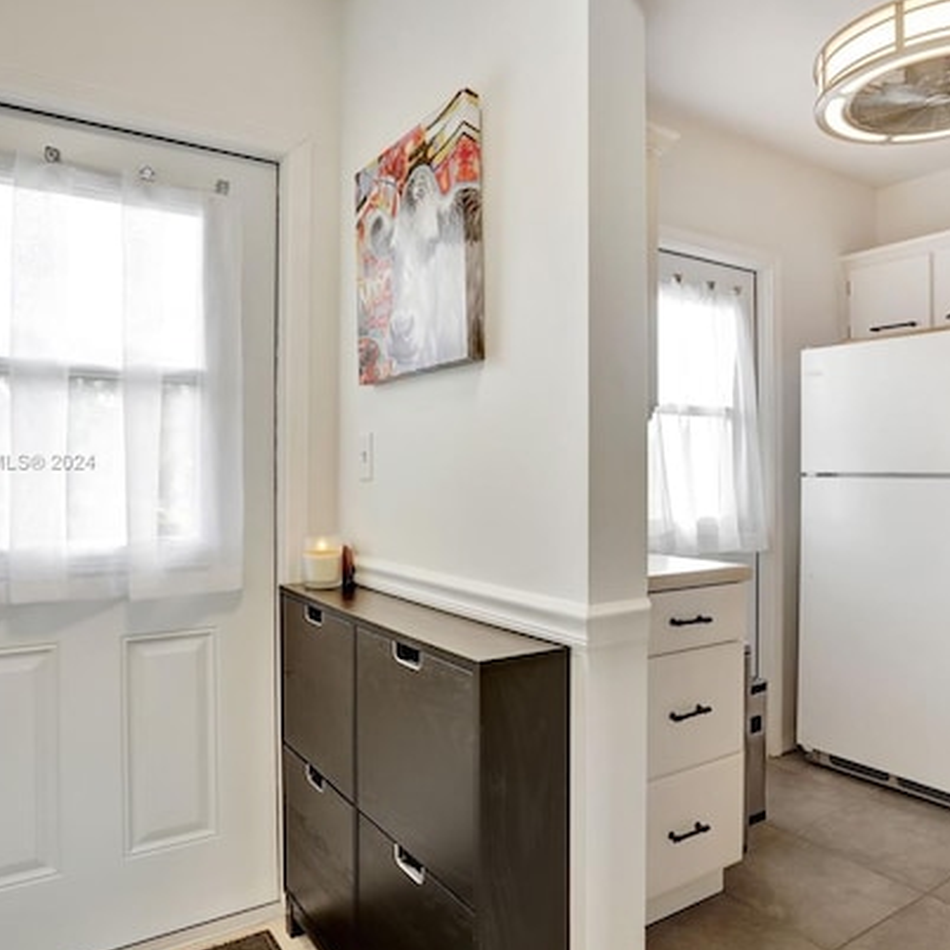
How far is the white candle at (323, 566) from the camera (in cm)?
215.8
